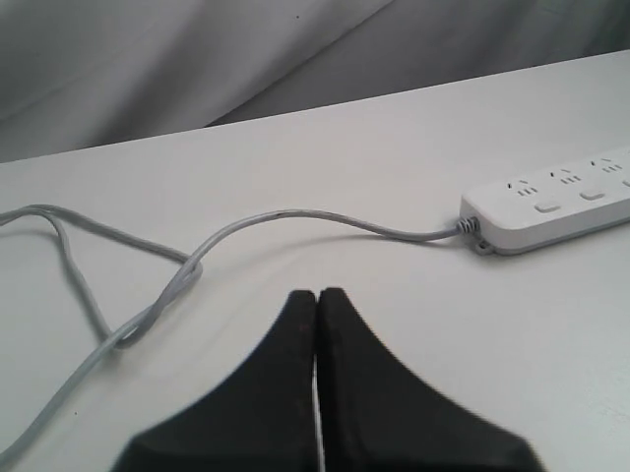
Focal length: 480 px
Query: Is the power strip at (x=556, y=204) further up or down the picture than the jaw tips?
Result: up
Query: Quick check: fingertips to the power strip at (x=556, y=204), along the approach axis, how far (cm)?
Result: 25.3cm
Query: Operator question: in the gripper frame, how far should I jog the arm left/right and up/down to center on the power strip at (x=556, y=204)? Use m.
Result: 0.185m right, 0.052m down
